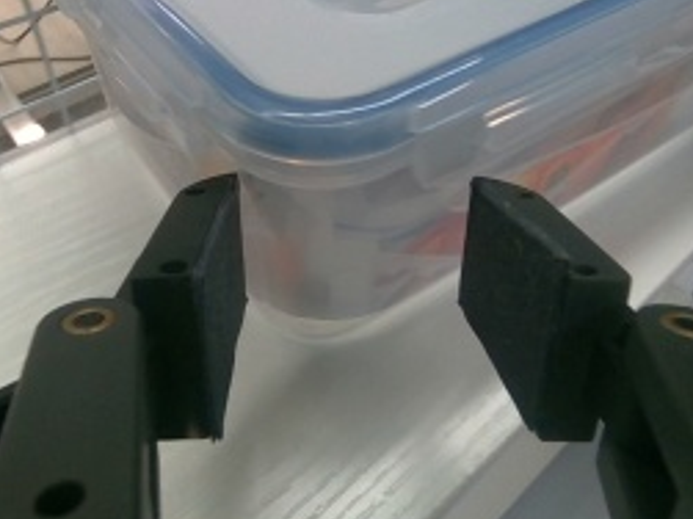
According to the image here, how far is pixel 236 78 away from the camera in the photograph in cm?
9.8

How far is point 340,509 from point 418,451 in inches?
0.78

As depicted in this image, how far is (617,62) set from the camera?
0.429 ft

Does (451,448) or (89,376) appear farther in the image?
(451,448)

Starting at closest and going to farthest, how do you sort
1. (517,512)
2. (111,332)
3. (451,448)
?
(111,332) → (451,448) → (517,512)

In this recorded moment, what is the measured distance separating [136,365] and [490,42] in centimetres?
8.4

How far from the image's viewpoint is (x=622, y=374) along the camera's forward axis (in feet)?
0.24

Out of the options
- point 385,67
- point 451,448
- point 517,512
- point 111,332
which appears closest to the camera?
point 111,332

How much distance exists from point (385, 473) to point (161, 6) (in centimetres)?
10.1

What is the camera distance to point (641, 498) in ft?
0.23

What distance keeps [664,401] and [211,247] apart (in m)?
0.06

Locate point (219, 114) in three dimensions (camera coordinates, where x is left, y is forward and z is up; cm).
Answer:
(2.1, 9.9, 2.4)

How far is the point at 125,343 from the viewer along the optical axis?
0.217 ft

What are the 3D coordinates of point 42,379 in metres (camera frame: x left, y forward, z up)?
(0.031, 0.059, -0.012)

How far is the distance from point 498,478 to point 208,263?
0.27 metres

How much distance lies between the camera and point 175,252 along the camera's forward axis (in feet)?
0.27

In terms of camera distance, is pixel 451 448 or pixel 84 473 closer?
pixel 84 473

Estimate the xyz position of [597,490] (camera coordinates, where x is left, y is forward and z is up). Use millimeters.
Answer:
(-130, 321, -120)

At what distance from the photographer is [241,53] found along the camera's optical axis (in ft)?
0.34

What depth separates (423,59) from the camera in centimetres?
10.4

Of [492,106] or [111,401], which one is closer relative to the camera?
[111,401]

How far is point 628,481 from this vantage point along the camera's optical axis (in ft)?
0.23
